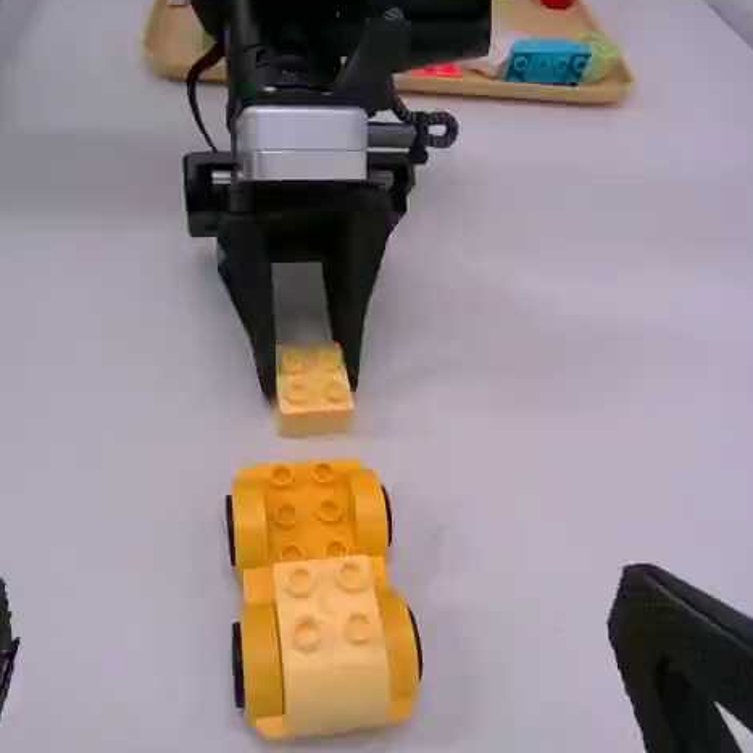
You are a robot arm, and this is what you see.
[request] Kindly provide the distance between the wooden tray at pixel [173, 39] and the block at pixel [313, 386]. (Unit: centimetres) Roughly is fine.
[reply] ~36 cm.
[request] Along the viewing direction, how far away is the block at pixel [313, 386]? (Unit: centimetres) Roughly is fine.
[reply] ~28 cm.
[request] From this vantage point, how far off is the wooden tray? (Unit: centimetres) Roughly is fine.
[reply] ~49 cm.
[request] Quick check: width of the block at pixel [313, 386]? (Unit: centimetres) Roughly is fine.
[reply] ~3 cm.
